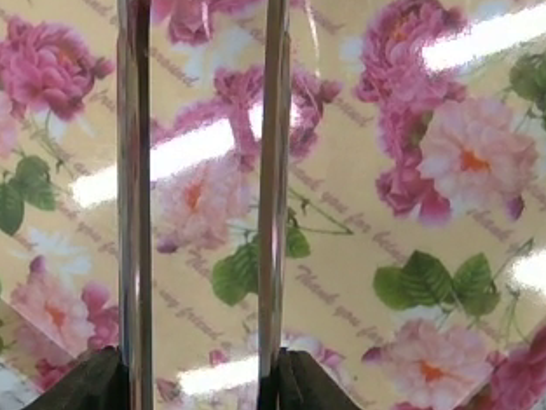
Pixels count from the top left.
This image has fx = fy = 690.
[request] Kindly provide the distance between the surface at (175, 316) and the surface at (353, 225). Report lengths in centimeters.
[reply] 6.5
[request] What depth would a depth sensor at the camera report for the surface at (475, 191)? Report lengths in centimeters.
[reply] 20.5
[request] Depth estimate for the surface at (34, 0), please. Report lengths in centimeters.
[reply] 21.7
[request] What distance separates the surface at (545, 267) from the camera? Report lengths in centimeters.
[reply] 20.5
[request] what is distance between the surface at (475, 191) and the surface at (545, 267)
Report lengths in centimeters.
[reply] 3.1
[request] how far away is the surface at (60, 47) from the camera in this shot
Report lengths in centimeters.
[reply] 21.8
